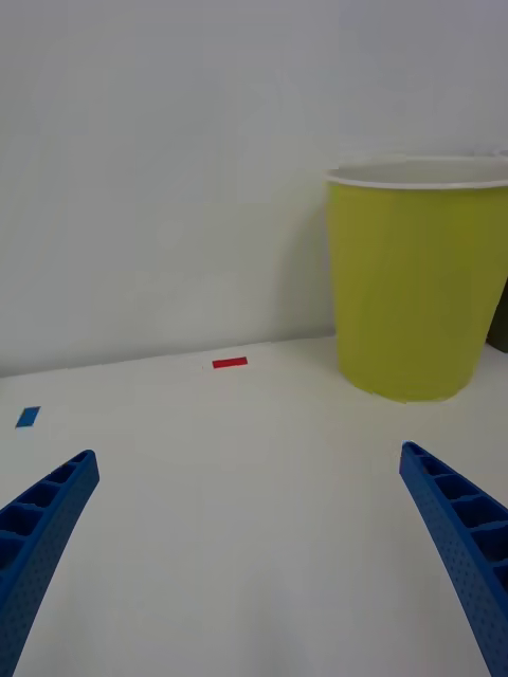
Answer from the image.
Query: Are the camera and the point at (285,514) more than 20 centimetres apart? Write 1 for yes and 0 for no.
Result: 1
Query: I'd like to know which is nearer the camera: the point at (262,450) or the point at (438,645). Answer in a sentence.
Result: The point at (438,645) is closer.
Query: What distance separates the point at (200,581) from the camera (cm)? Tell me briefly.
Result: Close to 29.3 centimetres.
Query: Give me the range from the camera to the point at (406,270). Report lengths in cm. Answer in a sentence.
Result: I'd estimate 37.8 centimetres.
